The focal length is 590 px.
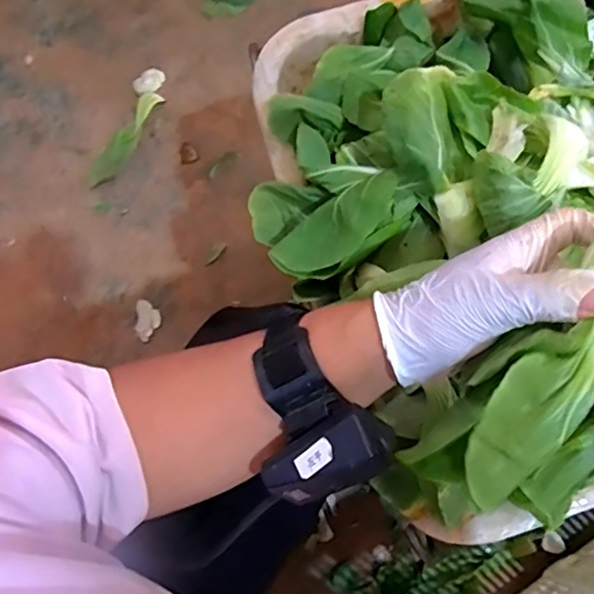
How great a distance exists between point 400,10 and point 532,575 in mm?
655

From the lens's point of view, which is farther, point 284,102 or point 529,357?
point 284,102

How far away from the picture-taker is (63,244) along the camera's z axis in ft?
2.880

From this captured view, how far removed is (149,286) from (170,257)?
2.00 inches

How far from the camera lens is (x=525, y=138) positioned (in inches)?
15.94

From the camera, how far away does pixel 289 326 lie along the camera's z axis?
13.02 inches

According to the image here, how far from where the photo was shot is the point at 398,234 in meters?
0.430

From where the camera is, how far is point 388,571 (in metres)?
0.738

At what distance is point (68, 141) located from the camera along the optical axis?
0.917m

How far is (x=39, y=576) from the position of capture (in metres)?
0.248

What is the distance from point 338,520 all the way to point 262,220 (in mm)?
455

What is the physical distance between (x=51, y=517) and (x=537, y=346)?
243mm

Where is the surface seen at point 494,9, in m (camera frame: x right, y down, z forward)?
(0.165, -0.239, 0.474)

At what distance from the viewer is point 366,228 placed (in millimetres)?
420

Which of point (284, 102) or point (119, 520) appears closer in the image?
point (119, 520)

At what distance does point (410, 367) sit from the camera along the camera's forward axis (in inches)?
11.83

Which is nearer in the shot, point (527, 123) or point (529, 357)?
point (529, 357)

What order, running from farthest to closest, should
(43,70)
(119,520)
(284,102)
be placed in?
(43,70) → (284,102) → (119,520)

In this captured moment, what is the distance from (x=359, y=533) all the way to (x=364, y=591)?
6.7cm

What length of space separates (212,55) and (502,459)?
34.33 inches

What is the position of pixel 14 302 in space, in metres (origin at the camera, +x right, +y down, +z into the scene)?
(-0.402, 0.007, 0.869)

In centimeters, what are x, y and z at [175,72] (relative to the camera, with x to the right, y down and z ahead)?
(-19.5, -36.5, 95.6)

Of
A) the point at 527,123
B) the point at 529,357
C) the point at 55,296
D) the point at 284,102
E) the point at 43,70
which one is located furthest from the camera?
the point at 43,70
